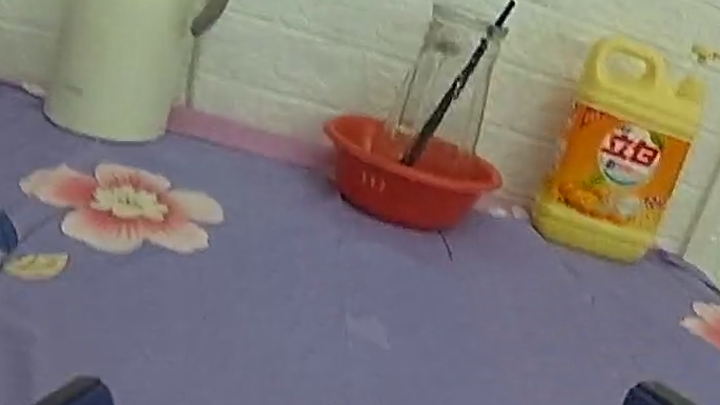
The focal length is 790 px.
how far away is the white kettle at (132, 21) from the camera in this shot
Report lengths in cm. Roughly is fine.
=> approximately 68 cm
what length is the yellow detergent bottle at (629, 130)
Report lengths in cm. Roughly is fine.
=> approximately 23 cm
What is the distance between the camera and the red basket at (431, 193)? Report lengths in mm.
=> approximately 712 mm
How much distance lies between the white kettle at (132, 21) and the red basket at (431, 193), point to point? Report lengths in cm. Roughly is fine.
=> approximately 31 cm
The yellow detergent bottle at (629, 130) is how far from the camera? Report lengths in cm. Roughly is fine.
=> approximately 79 cm
